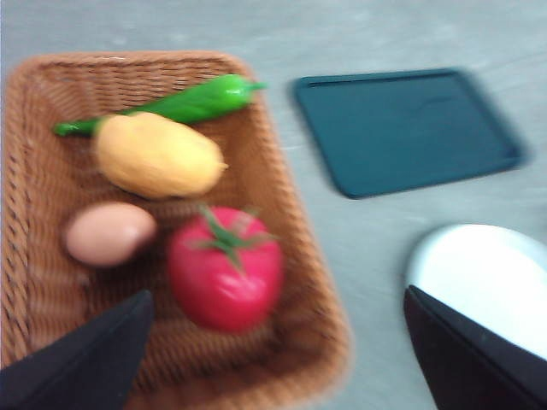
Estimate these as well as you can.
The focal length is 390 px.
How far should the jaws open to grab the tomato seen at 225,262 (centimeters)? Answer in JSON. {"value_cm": 7.4}
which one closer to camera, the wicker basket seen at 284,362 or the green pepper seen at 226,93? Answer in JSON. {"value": "wicker basket"}
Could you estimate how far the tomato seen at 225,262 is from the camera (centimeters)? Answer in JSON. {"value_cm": 23.8}
